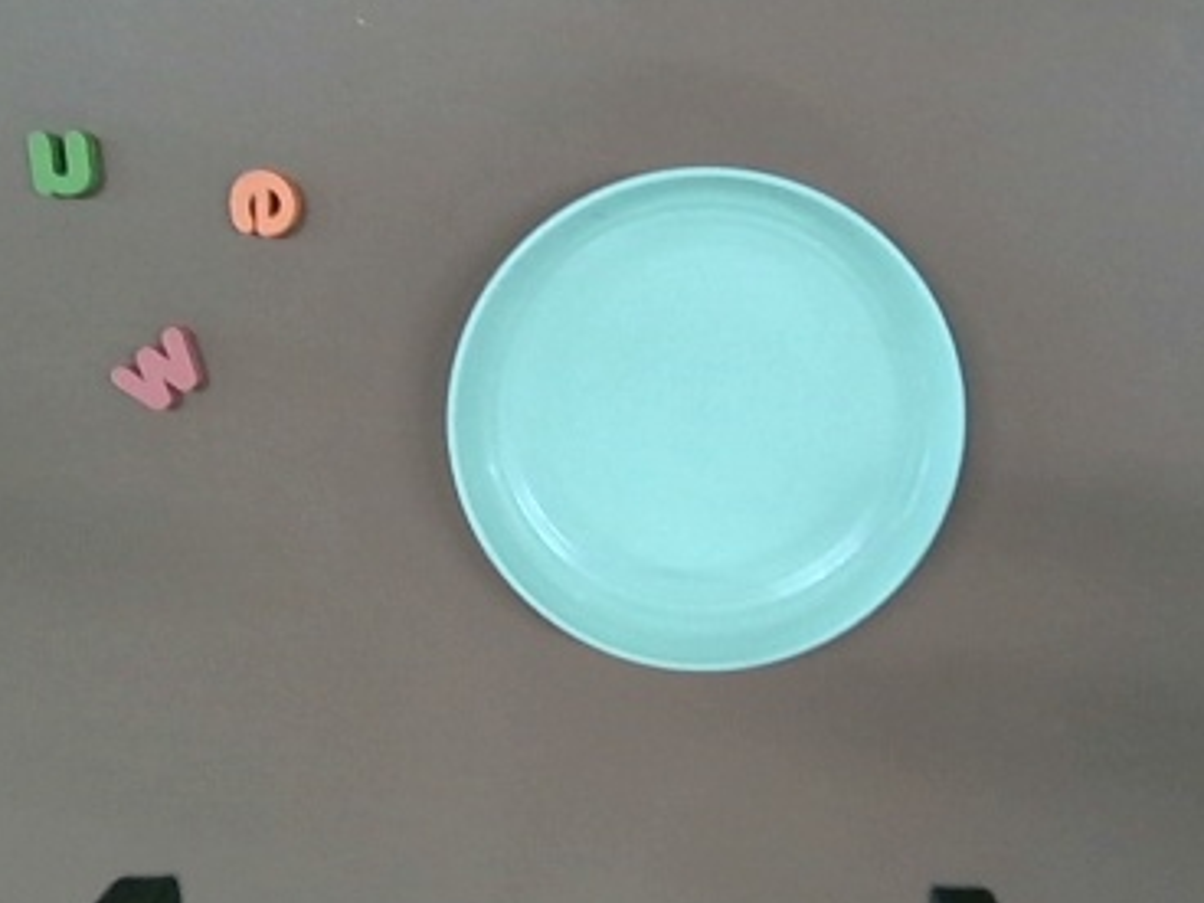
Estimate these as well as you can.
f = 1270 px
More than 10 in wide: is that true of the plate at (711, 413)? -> nope
